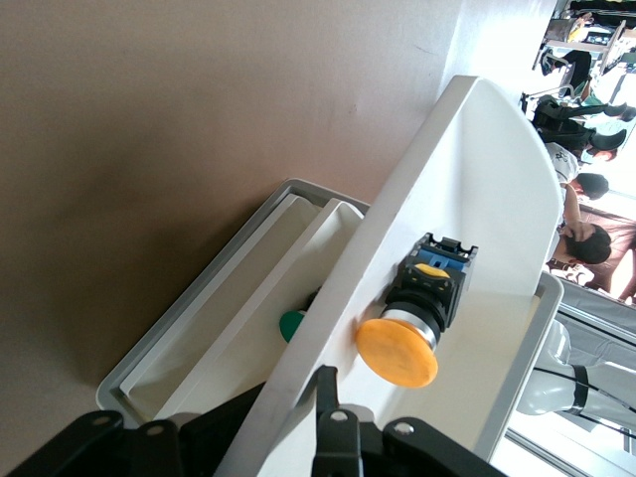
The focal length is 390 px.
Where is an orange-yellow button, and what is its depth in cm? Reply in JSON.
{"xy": [390, 343], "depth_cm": 17.9}
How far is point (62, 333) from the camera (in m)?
0.289
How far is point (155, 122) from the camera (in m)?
0.283
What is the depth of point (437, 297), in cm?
19.7
